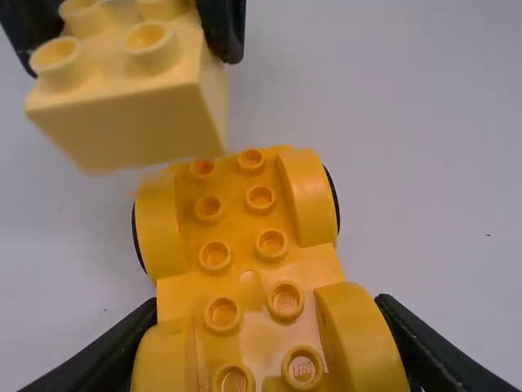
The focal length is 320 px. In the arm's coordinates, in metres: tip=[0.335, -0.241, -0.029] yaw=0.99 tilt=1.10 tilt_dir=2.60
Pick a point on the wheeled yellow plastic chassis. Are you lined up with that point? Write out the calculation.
Wheeled yellow plastic chassis: pixel (249, 273)
Going straight down, the gripper lands at: (269, 314)
Offset right in the picture ≈ -0.004 m
Offset up in the picture ≈ 0.006 m
Picture right, in the arm's axes = (cos(yaw), sin(yaw)) = (cos(0.99), sin(0.99)) = (0.549, 0.836)
Picture up, in the arm's axes = (-sin(yaw), cos(yaw)) = (-0.836, 0.549)
Move = offset right × picture right + offset up × picture up = -0.004 × (0.549, 0.836) + 0.006 × (-0.836, 0.549) = (-0.007, 0.000) m
Target = tip + move = (0.335, -0.241) + (-0.007, 0.000) = (0.328, -0.241) m
Length of the move = √((-0.007)² + 0.000²) = 0.007 m
Lined up (within 0.02 m)? 0.007 < 0.02, so yes
